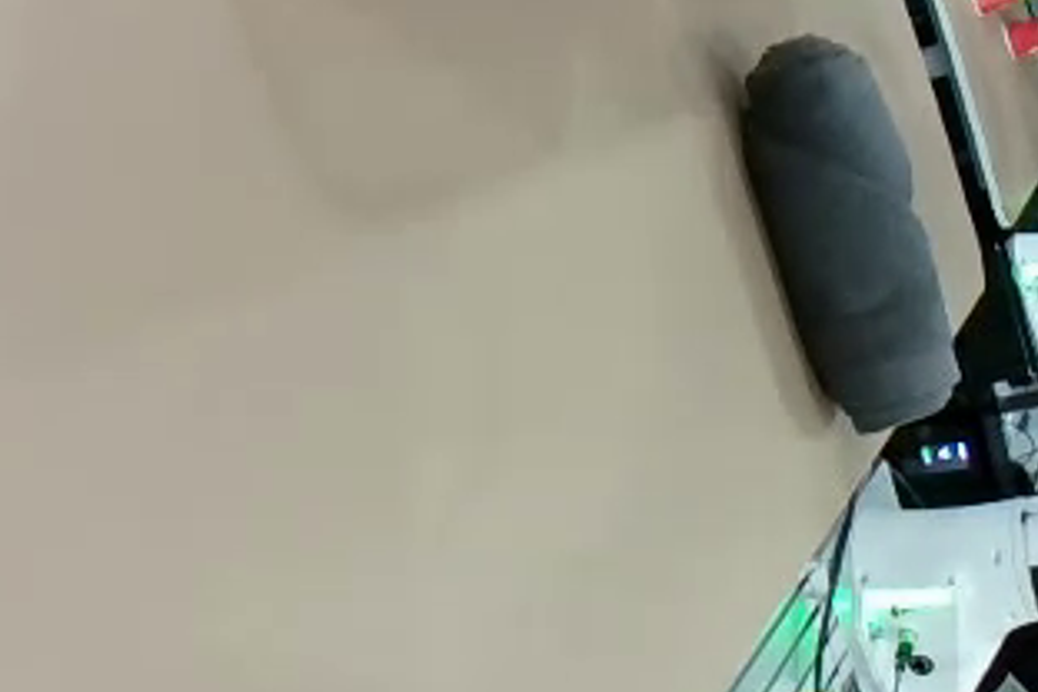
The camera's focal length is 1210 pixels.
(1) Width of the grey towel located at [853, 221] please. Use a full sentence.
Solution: To fit around the grey towel located at [853, 221], the fingers should spread 8.0cm.
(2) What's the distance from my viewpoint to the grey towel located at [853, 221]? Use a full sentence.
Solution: The camera sees the grey towel located at [853, 221] at a depth of 60.8cm.
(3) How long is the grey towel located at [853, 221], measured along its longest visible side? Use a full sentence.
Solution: At full length, the grey towel located at [853, 221] measures close to 21.5cm.
